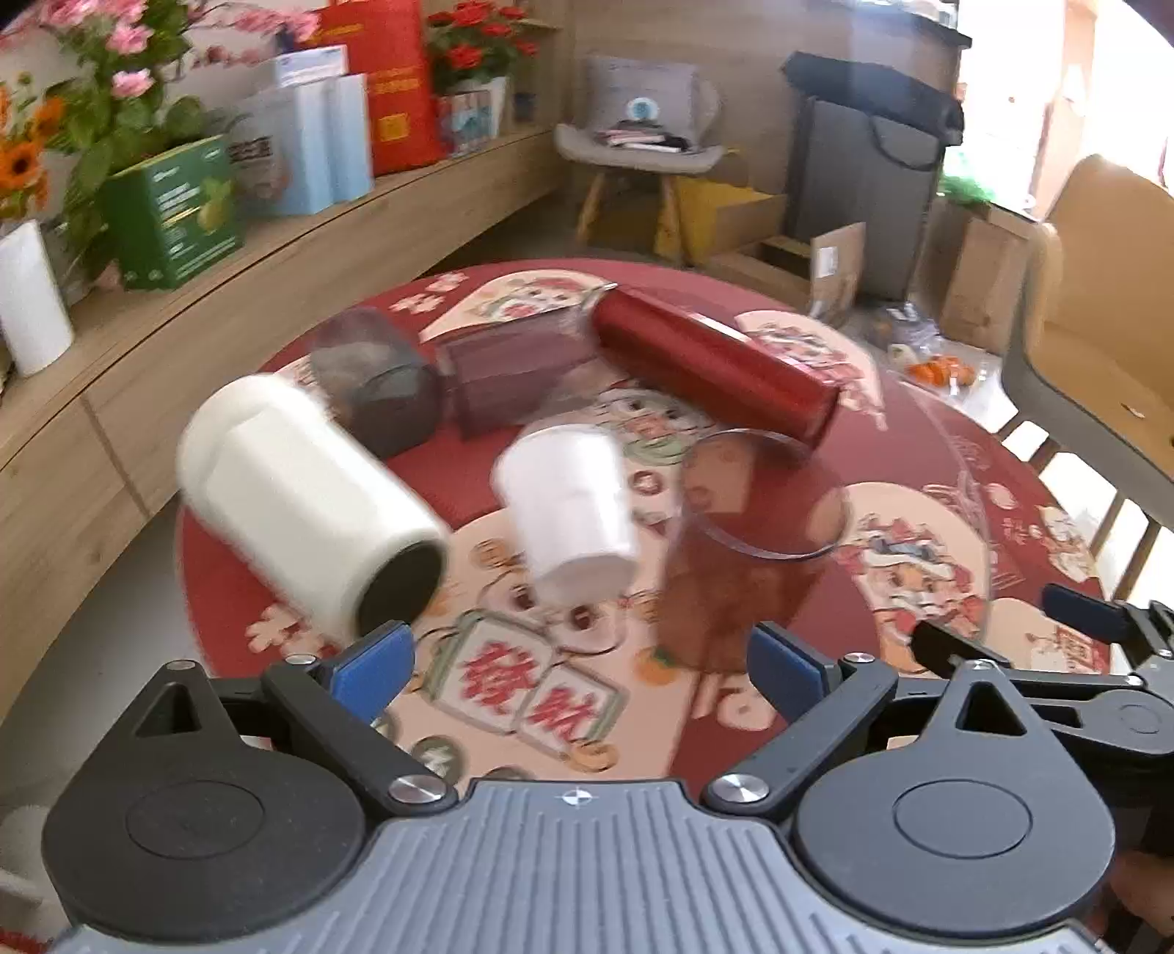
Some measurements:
### If the arm carries something sideways from the white paper cup to the white mug, which direction does it move across the picture, left or right?
left

### Of the red tumbler and the white mug, how many sit further left in the photo than the white mug: none or one?
none

